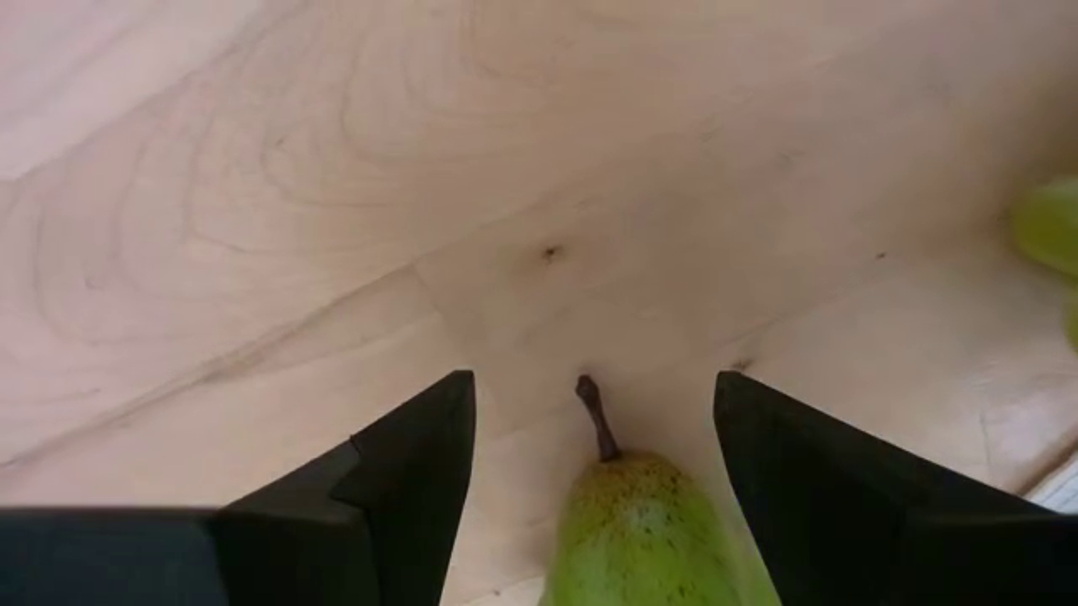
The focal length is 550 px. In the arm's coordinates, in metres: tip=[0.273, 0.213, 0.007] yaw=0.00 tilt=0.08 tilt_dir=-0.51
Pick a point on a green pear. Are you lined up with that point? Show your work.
Green pear: pixel (639, 531)
Spot straight below the gripper: (587, 381)
Error right in the image ≈ 0.008 m
Error up in the image ≈ -0.021 m
Image right, in the arm's axes = (cos(yaw), sin(yaw)) = (cos(0.00), sin(0.00)) = (1.000, 0.000)
Image up, in the arm's axes = (-sin(yaw), cos(yaw)) = (0.000, 1.000)
Move = error right * image right + error up * image up = 0.008 * (1.000, 0.000) + (-0.021) * (0.000, 1.000) = (0.008, -0.021) m
New position = tip + move = (0.273, 0.213) + (0.008, -0.021) = (0.281, 0.192) m
Length of the move = sqrt(0.008^2 + (-0.021)^2) = 0.022 m
Lined up (within 0.02 m)? 0.022 >= 0.02, so no
